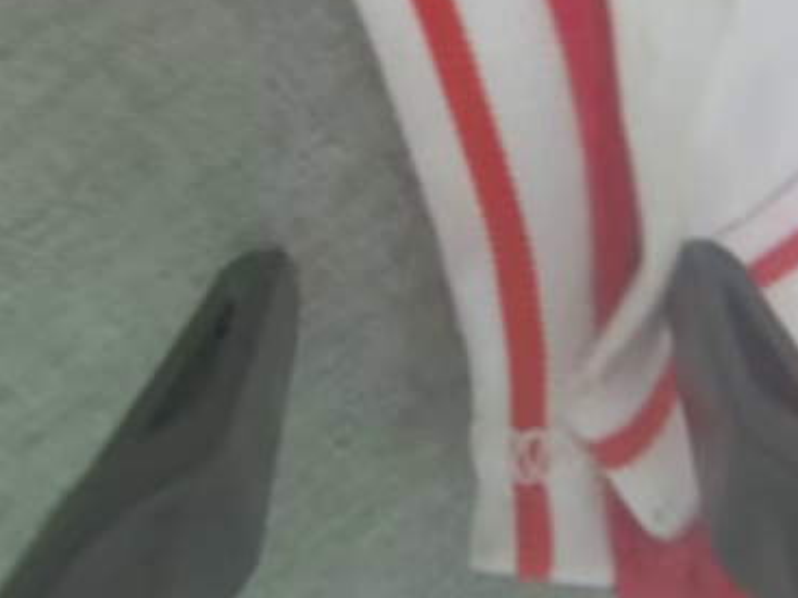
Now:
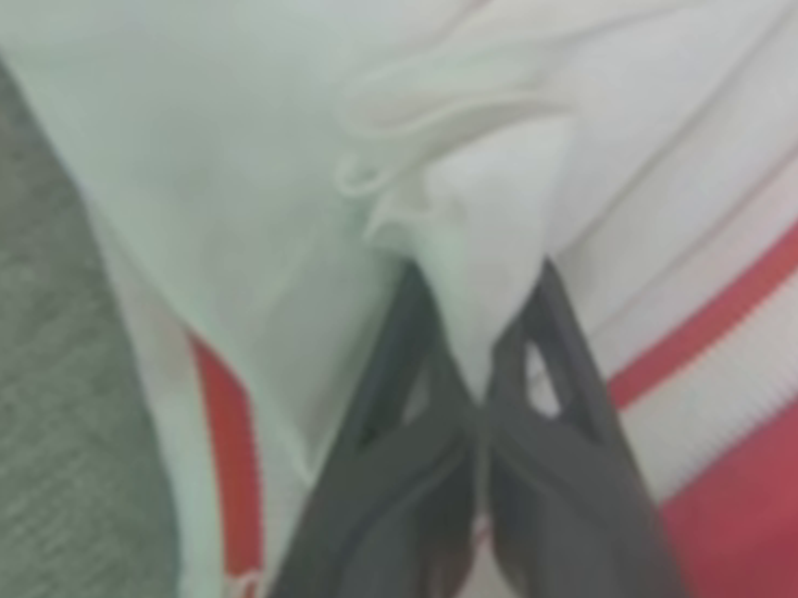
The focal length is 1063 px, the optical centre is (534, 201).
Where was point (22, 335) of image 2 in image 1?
[333, 210]
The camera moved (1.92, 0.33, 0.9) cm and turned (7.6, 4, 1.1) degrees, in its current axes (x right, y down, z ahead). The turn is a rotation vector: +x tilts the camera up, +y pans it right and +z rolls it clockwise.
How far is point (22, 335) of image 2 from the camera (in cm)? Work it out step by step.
Match in image 1: (333, 210)
Lens distortion: small
Corrected for the turn = (333, 210) rotated by (-7.6, -4, -1.1) degrees = (254, 358)
Disparity in x = 254 − 22 = 232 px
Pixels from centre = 254 − 534 = -280 px
Depth = (focal length × move right − pixels from centre × move ahead) ÷ disparity = (1063 × 1.92 − (-280) × 0.9) ÷ 232 = (2040.96 − (-252)) ÷ 232 = 2292.96 ÷ 232 = 9.9 cm
